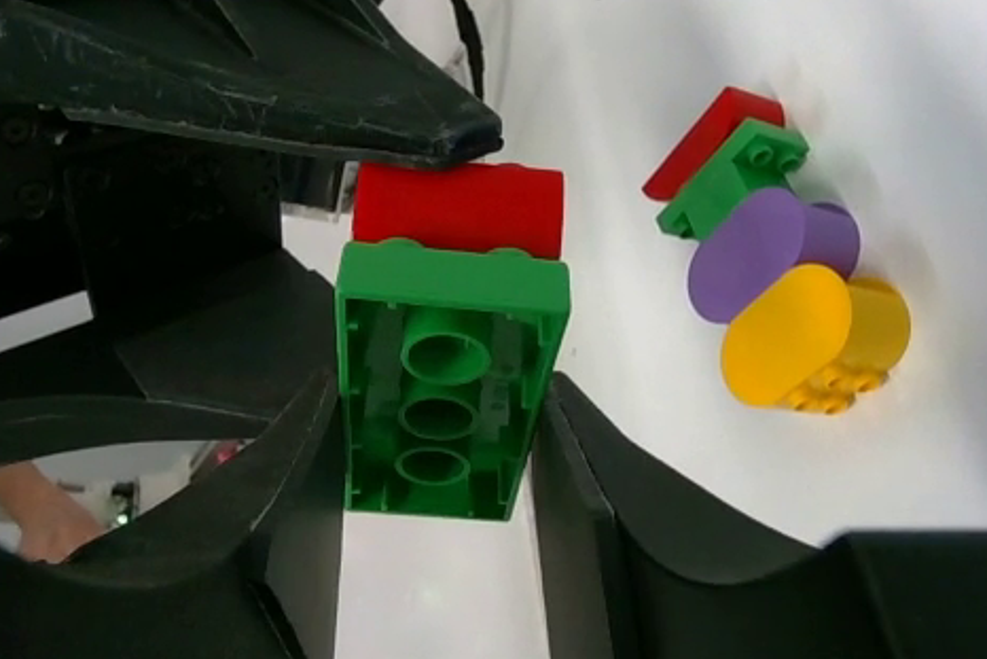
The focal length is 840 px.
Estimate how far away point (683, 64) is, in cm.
42.3
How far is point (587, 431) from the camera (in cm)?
11.0
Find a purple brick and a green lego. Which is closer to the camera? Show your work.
Purple brick: pixel (774, 234), depth ≈ 31.4 cm
Green lego: pixel (450, 335), depth ≈ 12.6 cm
Comparison: 12.6 < 31.4
Closer to the camera: green lego
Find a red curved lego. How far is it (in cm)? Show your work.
Pixel: (473, 208)
Edges: (357, 195), (561, 214)
Size in pixels = √((561 - 357)² + (214 - 195)²) = 205 px
Actual size ≈ 3.1 cm
Distance from the camera = focal length × actual size / size in pixels = 840 × 3.1 / 205 = 12.7 cm
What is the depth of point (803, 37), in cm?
35.6
